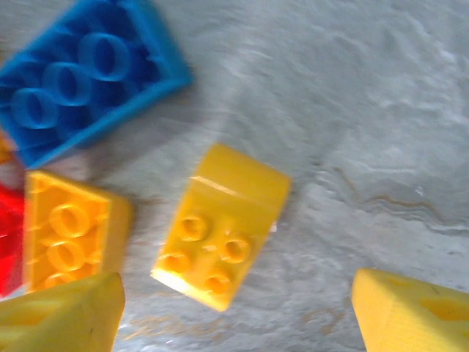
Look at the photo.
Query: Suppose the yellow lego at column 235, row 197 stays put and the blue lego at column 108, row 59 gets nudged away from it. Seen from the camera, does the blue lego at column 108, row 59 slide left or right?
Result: left
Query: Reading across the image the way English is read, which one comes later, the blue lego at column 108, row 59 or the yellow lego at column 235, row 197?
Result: the yellow lego
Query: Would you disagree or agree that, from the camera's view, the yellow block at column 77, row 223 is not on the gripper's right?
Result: agree
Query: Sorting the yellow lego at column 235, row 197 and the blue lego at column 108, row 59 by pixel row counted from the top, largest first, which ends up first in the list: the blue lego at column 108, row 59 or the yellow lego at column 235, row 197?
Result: the yellow lego
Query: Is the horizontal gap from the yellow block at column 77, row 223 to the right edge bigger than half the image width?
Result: yes
